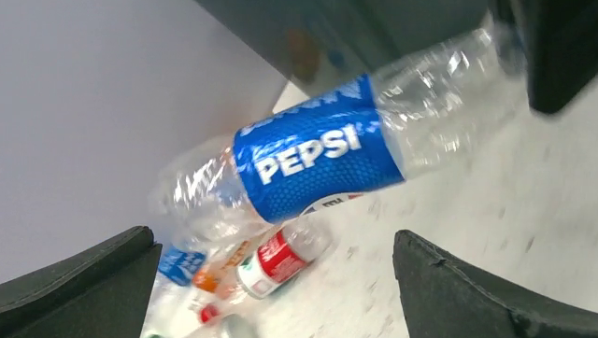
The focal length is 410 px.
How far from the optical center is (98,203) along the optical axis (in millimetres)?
644

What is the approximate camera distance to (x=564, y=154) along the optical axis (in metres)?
0.425

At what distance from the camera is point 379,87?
202mm

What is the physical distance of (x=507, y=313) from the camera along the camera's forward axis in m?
0.074

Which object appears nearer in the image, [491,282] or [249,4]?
[491,282]

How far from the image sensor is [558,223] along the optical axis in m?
0.395

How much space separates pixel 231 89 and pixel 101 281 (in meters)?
0.694

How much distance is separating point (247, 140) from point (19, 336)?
0.492 ft

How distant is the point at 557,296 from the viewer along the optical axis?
364 mm

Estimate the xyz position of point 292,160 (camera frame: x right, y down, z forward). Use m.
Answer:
(-0.003, -0.004, 0.200)

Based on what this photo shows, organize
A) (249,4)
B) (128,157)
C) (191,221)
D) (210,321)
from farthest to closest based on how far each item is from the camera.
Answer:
(128,157) → (210,321) → (249,4) → (191,221)

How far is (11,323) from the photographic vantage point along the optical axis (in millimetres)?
69

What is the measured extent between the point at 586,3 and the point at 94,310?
0.612 feet

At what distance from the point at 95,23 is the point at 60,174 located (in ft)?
0.763

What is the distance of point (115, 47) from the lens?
626mm

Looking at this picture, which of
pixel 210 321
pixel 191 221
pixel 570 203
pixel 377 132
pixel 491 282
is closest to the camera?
pixel 491 282

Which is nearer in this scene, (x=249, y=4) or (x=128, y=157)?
(x=249, y=4)

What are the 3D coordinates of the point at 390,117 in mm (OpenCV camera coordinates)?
(43, -24, 193)

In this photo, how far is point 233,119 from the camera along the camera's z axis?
78.0cm

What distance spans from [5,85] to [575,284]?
71.0 centimetres

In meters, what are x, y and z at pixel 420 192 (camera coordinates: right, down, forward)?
(0.152, 0.031, 0.513)

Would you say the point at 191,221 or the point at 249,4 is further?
the point at 249,4
